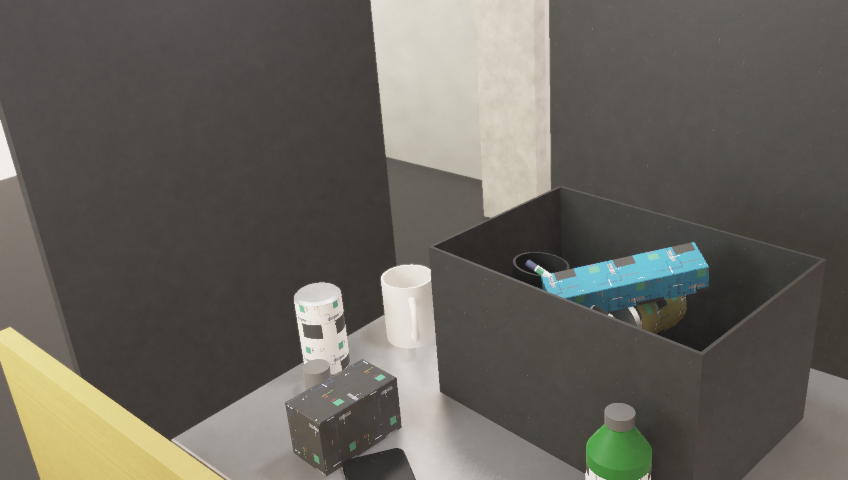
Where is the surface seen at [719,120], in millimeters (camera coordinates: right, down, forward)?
(481, -194, 1353)

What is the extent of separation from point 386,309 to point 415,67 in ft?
10.899

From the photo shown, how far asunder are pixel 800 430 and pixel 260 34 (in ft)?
3.115

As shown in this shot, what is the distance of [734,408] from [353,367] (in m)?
0.459

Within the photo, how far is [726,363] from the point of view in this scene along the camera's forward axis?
82.6 cm

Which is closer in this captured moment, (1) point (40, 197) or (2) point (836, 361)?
(1) point (40, 197)

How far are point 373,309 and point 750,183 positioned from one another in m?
0.736

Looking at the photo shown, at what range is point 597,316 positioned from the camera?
0.868 metres

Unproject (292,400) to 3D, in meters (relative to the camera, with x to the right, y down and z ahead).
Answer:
(-0.160, 0.195, 1.010)

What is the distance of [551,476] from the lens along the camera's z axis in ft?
3.178

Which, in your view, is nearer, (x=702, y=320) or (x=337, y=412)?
(x=337, y=412)

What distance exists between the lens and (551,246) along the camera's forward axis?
3.995ft

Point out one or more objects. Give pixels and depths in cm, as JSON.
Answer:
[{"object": "can", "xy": [322, 325], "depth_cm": 115.1}, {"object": "mug", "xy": [408, 306], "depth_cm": 121.3}]

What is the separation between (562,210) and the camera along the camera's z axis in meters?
1.207

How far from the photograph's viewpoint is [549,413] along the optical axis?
38.56 inches

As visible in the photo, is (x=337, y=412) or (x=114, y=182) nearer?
(x=337, y=412)

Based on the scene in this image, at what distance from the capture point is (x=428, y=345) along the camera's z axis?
124.7 cm

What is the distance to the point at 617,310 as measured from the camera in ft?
3.302
